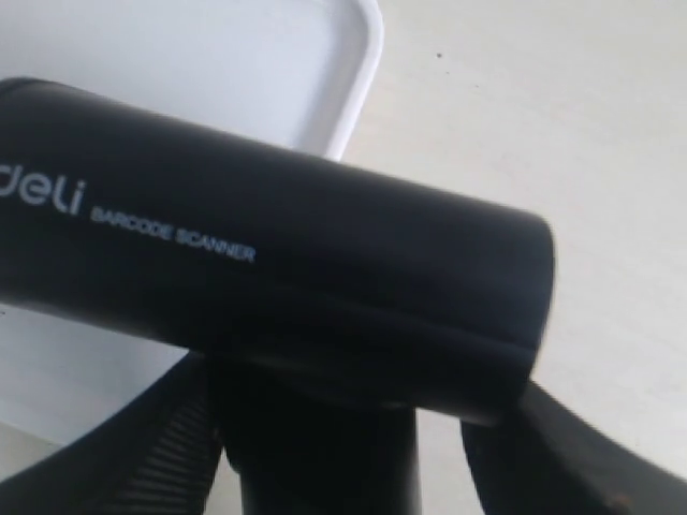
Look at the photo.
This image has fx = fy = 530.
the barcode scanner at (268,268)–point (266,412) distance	0.035 meters
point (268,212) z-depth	0.078 meters
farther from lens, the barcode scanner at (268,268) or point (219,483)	Point (219,483)
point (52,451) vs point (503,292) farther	Point (52,451)
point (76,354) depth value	0.186 meters
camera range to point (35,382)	0.184 meters
